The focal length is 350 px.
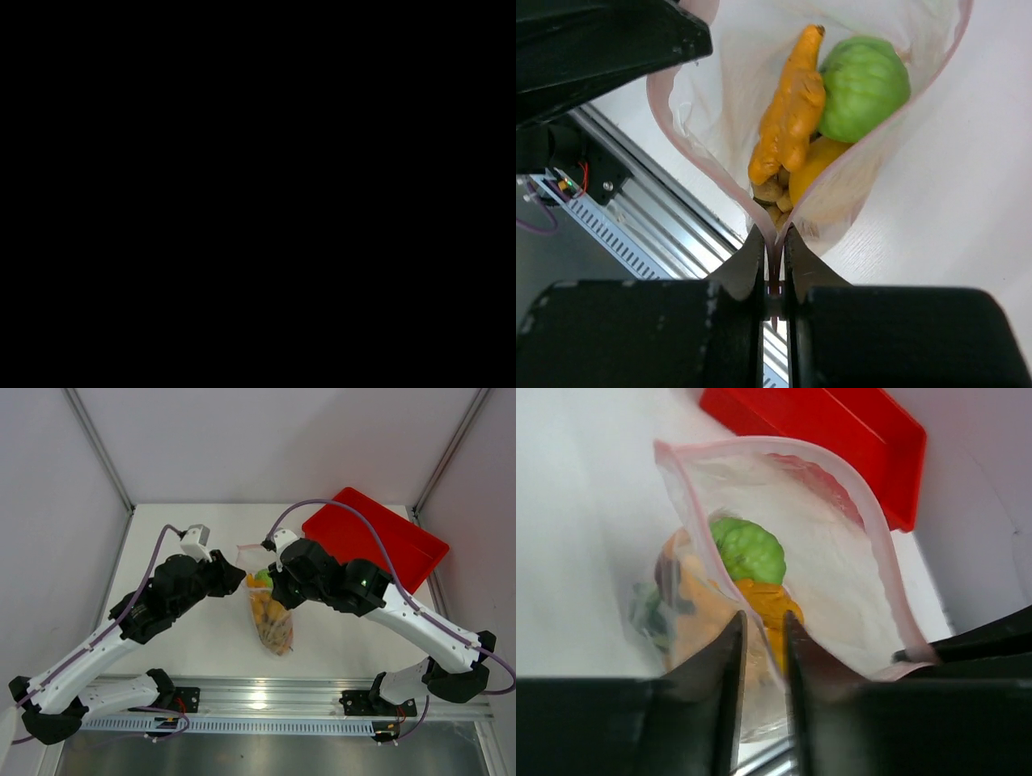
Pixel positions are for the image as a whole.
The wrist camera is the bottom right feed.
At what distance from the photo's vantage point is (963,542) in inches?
30.09

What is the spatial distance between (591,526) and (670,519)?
0.327ft

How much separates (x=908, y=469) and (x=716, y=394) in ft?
1.405

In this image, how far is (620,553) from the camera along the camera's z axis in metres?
0.430

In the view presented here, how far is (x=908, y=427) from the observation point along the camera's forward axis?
756 mm

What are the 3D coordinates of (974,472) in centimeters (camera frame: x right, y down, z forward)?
(40.7, -22.2, 71.4)

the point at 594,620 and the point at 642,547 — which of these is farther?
the point at 642,547

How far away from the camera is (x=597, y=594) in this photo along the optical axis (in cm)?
40.3

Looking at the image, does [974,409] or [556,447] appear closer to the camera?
[556,447]

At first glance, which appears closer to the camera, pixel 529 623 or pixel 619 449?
pixel 529 623

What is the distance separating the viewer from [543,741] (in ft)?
0.102

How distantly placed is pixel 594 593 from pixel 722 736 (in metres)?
0.368

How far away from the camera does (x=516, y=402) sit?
0.411 metres

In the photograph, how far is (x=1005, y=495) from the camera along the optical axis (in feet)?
2.230

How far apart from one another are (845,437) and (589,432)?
0.490m

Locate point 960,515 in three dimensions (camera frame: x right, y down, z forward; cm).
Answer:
(39.8, -14.1, 75.5)

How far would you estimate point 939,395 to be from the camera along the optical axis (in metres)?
0.735

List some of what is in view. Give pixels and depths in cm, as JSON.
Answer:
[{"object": "tray", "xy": [837, 419], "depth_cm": 73.2}]
